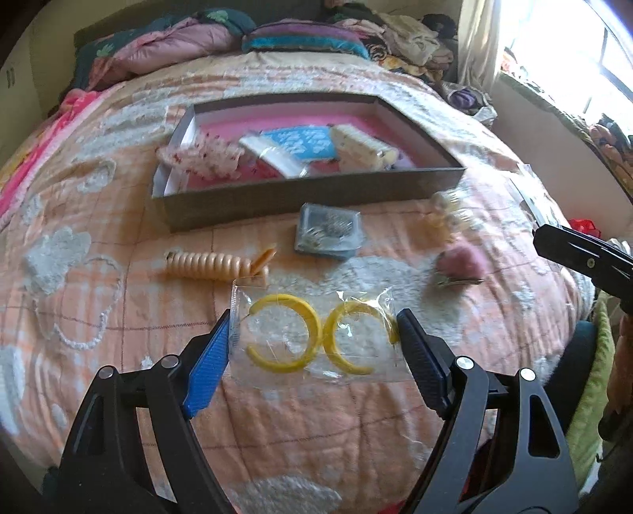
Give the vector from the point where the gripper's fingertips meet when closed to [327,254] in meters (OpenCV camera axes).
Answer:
(0.008, -0.033, 0.044)

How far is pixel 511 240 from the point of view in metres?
0.22

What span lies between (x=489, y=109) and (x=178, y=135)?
167.7 cm

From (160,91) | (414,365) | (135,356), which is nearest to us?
(414,365)

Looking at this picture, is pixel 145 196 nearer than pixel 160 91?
Yes

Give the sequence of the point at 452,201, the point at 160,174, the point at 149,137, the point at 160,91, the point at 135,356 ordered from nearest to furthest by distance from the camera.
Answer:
1. the point at 135,356
2. the point at 160,174
3. the point at 452,201
4. the point at 149,137
5. the point at 160,91

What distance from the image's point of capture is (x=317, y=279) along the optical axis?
0.17m

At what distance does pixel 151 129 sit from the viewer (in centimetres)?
29.4

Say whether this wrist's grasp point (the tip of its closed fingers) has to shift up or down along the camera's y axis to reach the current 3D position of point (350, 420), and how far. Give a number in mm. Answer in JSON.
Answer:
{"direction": "down", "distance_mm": 66}

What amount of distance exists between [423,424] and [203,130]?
1.331ft

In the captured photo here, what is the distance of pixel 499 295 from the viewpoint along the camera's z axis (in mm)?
177

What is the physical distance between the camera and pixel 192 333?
135 mm

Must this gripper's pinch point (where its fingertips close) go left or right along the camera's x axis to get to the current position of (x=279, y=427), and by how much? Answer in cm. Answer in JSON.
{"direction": "left", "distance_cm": 2.1}

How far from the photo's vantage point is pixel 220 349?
3.48 inches

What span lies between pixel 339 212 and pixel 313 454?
6.47 inches

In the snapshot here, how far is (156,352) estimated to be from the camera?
0.12 meters

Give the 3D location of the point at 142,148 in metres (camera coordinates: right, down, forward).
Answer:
(-0.244, -0.146, 0.256)

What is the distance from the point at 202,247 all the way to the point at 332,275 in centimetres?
10.1

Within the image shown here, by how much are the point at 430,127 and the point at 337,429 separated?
46.0cm

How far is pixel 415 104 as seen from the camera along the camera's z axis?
1.518ft

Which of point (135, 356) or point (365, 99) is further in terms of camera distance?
point (365, 99)

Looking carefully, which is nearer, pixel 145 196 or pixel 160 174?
pixel 160 174

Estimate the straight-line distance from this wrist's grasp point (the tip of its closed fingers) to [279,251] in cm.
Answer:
6.5

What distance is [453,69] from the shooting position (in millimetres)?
1205

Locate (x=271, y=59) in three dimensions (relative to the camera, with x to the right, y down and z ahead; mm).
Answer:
(-168, -723, 692)

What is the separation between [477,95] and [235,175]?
1.73 meters

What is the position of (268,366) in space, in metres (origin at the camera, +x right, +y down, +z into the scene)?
(-0.020, 0.049, 0.094)
